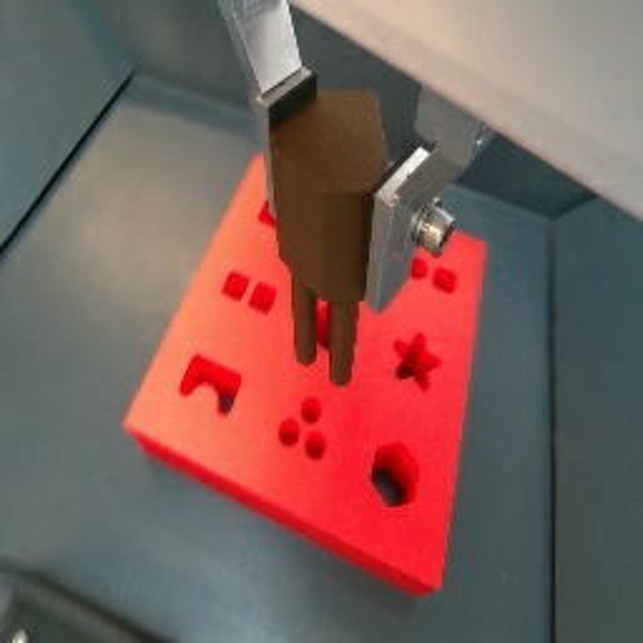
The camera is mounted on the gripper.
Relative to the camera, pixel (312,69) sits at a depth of 17.0 in.
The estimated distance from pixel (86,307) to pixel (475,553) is 14.6 in.
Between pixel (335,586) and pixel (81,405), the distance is 9.2 in.
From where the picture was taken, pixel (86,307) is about 14.3 in away.
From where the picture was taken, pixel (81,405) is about 12.8 in away.
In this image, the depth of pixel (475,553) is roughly 11.8 in.
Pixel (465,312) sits 12.8 in from the camera.
